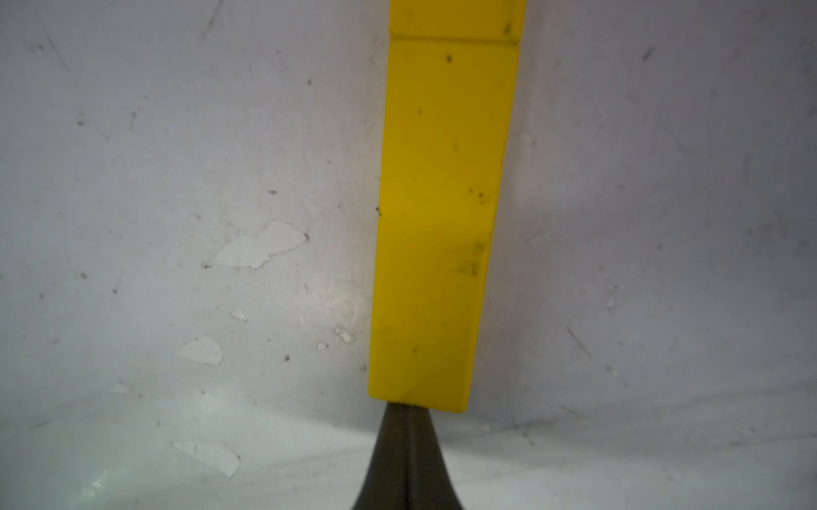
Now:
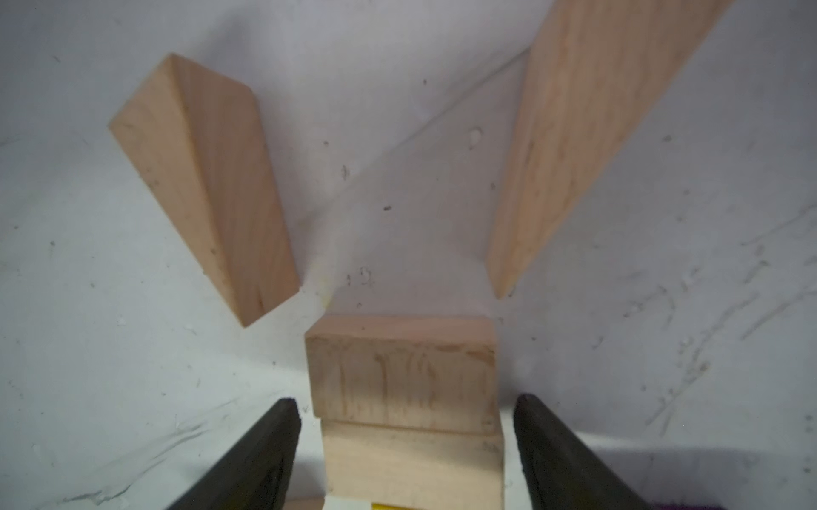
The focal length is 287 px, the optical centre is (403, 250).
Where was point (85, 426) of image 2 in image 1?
out of view
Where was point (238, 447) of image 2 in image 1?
on the gripper
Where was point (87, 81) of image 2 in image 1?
out of view
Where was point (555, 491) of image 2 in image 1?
on the gripper
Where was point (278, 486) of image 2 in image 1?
on the gripper
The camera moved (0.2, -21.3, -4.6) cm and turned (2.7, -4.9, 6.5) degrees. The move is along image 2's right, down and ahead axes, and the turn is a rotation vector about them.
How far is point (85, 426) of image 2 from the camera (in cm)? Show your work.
Same point in image 1: out of view, so can't triangulate
Estimated depth ≈ 14.1 cm
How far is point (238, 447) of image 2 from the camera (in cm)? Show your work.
Same point in image 1: it moves with the camera, so can't triangulate
Estimated depth ≈ 7.2 cm
